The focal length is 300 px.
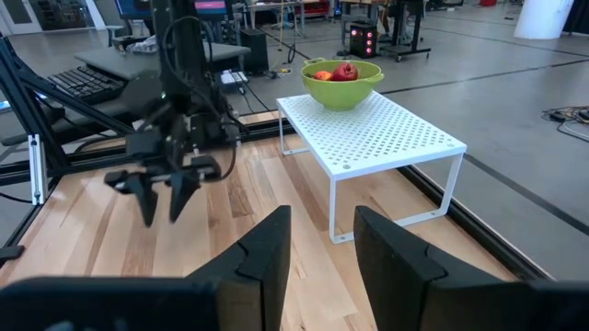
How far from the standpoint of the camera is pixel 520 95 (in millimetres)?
3473

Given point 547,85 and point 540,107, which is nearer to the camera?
point 540,107

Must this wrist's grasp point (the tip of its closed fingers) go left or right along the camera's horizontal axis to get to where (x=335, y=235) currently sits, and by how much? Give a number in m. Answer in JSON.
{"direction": "right", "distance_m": 0.053}

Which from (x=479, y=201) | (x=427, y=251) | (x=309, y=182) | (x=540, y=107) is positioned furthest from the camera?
(x=540, y=107)

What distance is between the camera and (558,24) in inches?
203.65

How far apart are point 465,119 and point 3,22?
6.924 m

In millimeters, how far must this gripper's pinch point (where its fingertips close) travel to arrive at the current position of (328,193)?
482

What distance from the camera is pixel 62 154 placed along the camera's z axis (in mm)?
673

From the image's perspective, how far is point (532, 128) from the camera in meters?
2.766

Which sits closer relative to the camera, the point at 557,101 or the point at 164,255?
the point at 164,255

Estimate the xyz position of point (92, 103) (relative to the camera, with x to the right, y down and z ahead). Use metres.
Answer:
(-0.613, -0.188, 0.886)

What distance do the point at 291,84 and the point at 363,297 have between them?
3580mm

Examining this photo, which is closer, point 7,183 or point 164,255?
point 164,255

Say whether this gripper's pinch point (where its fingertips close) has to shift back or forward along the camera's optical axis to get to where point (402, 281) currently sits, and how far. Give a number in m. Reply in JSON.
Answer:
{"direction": "back", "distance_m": 0.042}

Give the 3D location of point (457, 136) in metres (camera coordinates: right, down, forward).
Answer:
(1.464, -0.267, 2.691)

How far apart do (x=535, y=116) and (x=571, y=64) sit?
2.386 metres

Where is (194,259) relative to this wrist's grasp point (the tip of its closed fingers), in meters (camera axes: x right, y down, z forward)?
(-0.169, 0.127, 0.352)

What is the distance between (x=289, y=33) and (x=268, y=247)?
6.082 meters

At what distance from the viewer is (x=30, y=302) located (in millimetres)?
35

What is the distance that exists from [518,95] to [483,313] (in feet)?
14.380

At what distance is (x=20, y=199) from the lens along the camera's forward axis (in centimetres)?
60.6

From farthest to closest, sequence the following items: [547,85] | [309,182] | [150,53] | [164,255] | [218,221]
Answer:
1. [547,85]
2. [150,53]
3. [309,182]
4. [218,221]
5. [164,255]

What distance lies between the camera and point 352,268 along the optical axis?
0.432 m

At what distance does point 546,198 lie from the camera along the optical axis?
1949 millimetres

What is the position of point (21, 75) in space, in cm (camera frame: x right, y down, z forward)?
(-53.2, -17.4, 57.1)

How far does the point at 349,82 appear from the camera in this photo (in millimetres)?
504

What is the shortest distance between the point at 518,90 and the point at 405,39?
212.3 centimetres
